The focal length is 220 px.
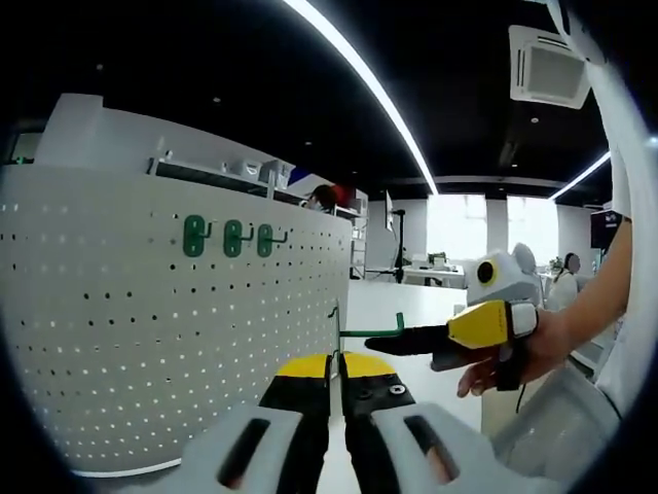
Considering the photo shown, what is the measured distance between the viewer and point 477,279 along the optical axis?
0.642 feet

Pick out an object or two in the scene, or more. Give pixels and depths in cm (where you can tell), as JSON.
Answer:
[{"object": "green hook assembly", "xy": [370, 330]}, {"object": "white perforated mounting plate", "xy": [154, 339], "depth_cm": 15.6}]

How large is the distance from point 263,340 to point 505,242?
19.824 ft

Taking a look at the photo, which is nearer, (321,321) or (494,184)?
(321,321)

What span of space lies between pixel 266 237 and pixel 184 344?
17.7 centimetres

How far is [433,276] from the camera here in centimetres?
315.7

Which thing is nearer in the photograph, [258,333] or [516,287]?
[516,287]

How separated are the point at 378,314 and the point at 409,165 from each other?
3969 millimetres

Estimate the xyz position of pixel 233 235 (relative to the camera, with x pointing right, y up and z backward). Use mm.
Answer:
(-119, 20, -244)

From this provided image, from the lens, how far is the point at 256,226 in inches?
10.72

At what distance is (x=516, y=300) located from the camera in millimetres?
147

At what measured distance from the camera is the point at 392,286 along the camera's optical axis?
6.009ft

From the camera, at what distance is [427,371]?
0.473m

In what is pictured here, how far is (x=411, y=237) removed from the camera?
17.726 ft

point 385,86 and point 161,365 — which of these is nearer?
point 161,365

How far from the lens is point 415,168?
13.715 feet

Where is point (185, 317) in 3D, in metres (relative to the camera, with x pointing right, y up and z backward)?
(-0.160, -0.072, -0.191)

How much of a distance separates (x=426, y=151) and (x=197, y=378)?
430.9 centimetres
